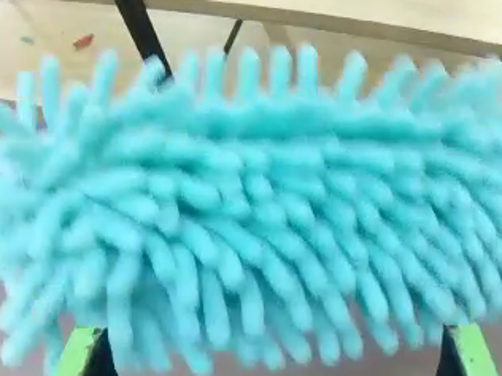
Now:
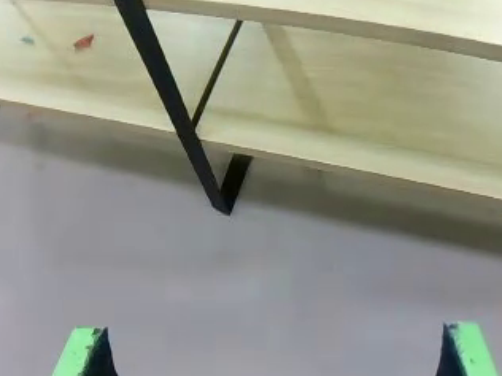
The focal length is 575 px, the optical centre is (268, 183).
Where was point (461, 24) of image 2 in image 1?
[463, 24]
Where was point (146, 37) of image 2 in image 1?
[147, 36]
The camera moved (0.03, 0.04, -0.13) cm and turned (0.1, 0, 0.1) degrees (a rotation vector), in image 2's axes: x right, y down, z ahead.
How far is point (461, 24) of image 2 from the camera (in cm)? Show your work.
Match in image 1: (463, 24)
Lens distortion: too large to triangulate
Depth ≈ 32.7 cm
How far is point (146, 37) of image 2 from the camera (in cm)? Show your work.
Match in image 1: (147, 36)
Lens distortion: too large to triangulate
Depth ≈ 40.5 cm
